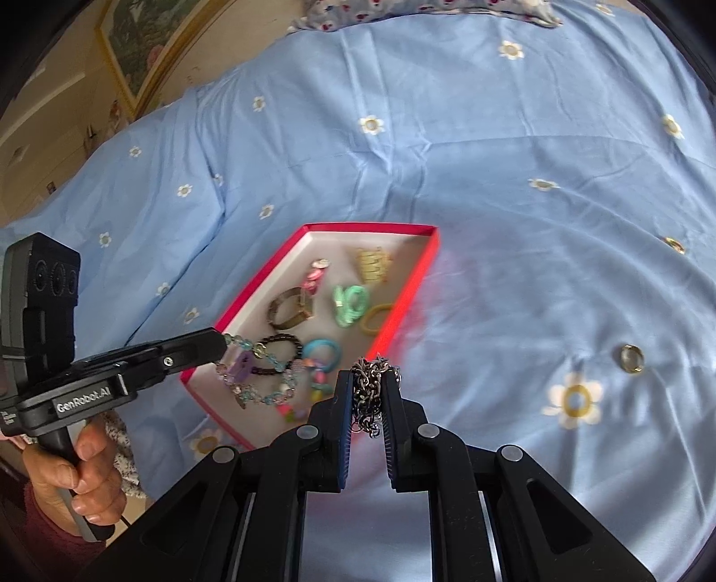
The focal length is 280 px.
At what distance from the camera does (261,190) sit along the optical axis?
64.3cm

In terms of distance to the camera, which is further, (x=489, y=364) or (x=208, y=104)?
(x=208, y=104)

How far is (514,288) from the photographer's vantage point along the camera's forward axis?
23.1cm

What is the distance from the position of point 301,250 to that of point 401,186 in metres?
0.210

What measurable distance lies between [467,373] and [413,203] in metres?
0.281

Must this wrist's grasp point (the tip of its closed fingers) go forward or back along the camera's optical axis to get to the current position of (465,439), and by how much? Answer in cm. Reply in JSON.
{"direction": "forward", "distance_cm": 3.0}

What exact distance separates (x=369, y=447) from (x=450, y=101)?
53.7 centimetres

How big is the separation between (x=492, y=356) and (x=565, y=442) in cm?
9.1

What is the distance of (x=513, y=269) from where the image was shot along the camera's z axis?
0.246 metres

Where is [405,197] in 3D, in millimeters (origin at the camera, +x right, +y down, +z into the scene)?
(66, -174, 413)

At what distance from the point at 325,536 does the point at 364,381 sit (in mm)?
128

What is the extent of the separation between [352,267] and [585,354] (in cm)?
27.1

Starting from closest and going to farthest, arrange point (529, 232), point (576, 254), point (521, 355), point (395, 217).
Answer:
1. point (521, 355)
2. point (576, 254)
3. point (529, 232)
4. point (395, 217)

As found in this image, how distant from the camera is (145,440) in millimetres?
287

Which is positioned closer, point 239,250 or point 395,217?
point 395,217

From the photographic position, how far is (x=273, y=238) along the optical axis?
519mm

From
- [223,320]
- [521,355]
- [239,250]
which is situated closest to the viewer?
[521,355]

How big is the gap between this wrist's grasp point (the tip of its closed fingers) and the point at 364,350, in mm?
120

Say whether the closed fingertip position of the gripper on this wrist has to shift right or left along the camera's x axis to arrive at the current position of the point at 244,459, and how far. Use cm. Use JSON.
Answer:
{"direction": "left", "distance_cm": 3.8}

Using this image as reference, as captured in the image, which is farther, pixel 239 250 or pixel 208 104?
pixel 208 104

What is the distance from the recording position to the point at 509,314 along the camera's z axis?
215 mm

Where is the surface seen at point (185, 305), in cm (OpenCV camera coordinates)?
(-38.5, -0.2, 50.4)

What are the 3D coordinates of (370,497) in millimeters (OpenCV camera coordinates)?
(5, 127, 153)

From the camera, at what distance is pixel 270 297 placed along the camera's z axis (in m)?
0.357

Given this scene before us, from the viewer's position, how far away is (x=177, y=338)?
13.7cm

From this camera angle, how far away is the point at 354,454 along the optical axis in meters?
0.181

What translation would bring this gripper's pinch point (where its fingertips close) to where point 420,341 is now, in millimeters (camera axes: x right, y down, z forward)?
(48, -7, 104)
